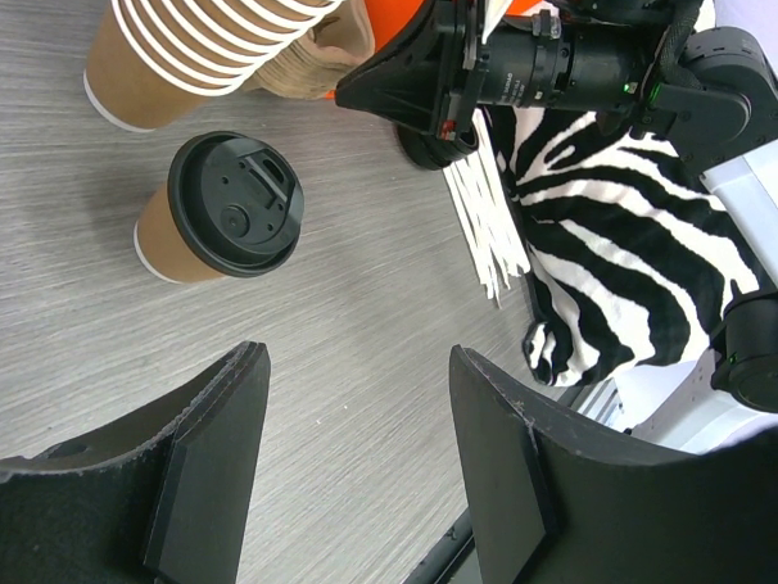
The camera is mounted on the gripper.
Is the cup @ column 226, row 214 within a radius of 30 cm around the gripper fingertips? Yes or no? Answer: Yes
